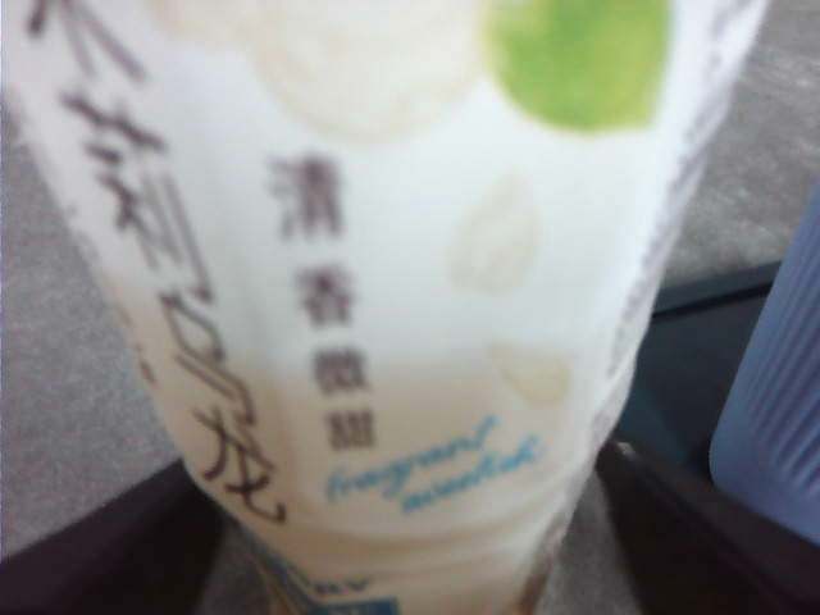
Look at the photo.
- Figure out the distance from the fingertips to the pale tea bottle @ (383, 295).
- Roughly 8.5 centimeters.
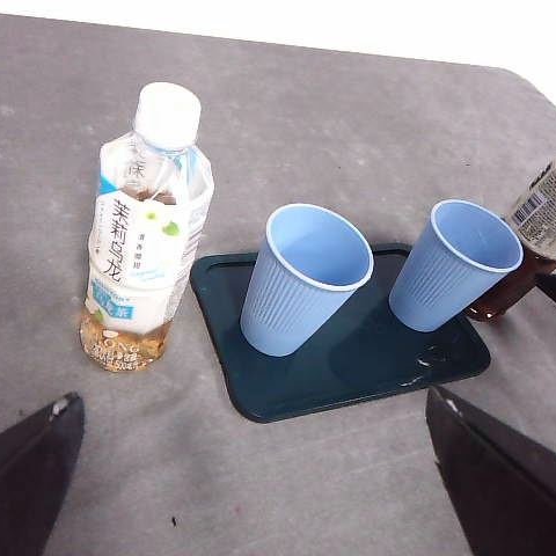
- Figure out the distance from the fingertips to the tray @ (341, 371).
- Roughly 33.0 centimeters.
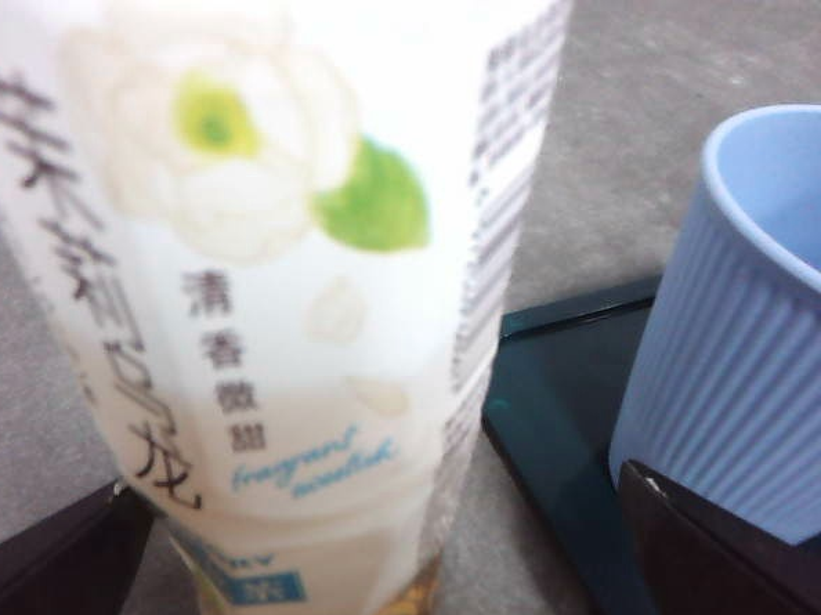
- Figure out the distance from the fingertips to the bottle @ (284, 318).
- Roughly 7.1 centimeters.
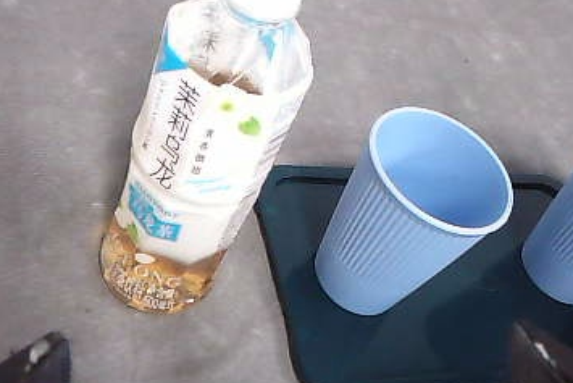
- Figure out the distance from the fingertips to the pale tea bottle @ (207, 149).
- Roughly 17.8 centimeters.
